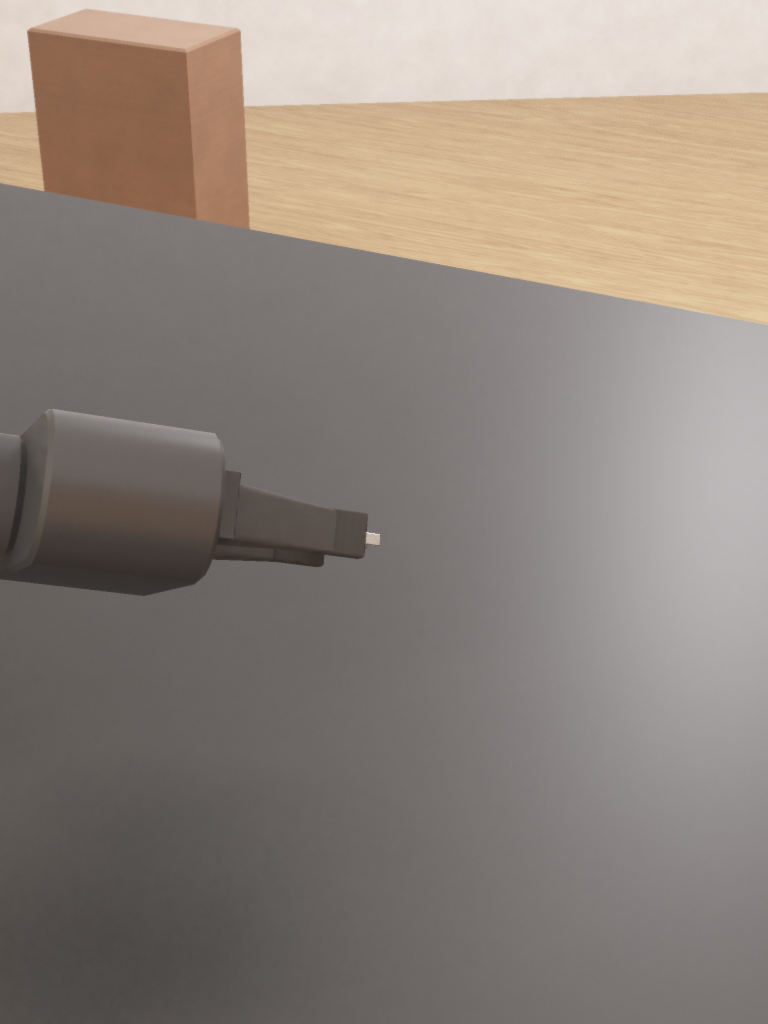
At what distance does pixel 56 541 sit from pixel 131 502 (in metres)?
0.028

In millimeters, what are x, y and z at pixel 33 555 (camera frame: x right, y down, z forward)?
(-119, 15, 570)

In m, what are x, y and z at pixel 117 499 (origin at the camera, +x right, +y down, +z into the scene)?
(-0.090, -0.004, 0.565)

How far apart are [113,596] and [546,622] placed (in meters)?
0.206

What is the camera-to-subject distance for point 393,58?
381.5 cm

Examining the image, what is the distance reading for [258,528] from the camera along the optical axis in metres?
0.605

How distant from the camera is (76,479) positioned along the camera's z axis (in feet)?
1.840

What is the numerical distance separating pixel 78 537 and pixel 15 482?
0.049 m

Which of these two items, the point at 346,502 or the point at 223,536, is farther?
the point at 346,502

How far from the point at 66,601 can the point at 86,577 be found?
19.1 centimetres

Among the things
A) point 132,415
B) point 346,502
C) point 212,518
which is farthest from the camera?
point 132,415

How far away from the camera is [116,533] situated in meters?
0.568

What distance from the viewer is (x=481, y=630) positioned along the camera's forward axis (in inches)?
30.42

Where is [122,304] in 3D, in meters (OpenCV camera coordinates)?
(-0.174, -0.138, 1.113)

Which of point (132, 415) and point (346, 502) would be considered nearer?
point (346, 502)

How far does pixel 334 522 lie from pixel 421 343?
17.31 inches

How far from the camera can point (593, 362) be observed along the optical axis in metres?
1.030

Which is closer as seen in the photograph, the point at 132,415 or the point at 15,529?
the point at 15,529

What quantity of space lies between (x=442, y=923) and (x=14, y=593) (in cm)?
29.9

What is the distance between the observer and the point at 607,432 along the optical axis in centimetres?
94.7

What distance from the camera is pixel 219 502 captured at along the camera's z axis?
57.7 cm

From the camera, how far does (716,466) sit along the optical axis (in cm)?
91.1

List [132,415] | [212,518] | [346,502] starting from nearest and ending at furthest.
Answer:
[212,518] < [346,502] < [132,415]
